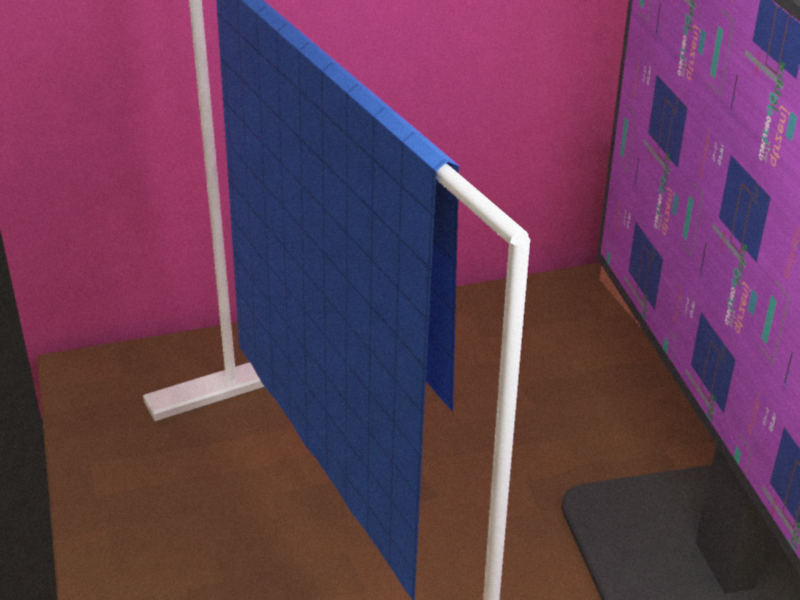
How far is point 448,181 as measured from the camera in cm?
59.6

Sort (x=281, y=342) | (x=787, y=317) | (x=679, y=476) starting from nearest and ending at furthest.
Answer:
(x=787, y=317), (x=281, y=342), (x=679, y=476)

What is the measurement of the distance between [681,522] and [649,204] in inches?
10.21

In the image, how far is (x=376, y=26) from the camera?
3.555 ft

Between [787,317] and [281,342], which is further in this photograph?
[281,342]

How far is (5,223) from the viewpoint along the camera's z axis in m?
1.086

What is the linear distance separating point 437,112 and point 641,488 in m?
0.409

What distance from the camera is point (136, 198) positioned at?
111.1cm

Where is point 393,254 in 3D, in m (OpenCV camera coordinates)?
(-0.004, -0.026, 0.672)

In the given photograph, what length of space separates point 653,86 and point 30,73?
521 mm

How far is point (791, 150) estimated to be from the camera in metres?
0.712

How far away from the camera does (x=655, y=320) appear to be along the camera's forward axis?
949 mm

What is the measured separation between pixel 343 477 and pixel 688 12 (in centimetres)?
40.6

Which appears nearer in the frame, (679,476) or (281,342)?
(281,342)

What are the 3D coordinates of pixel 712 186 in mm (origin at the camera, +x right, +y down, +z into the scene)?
(216, -78, 821)

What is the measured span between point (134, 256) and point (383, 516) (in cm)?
46.7

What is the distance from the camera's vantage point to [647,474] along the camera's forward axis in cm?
101.0

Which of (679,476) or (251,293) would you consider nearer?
(251,293)

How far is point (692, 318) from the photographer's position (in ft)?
2.884

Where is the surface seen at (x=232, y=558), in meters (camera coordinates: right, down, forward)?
(-0.133, 0.205, 0.942)

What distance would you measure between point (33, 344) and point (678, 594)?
0.655 m

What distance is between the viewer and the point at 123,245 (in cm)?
113.4

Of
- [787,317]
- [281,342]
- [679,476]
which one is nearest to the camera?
[787,317]
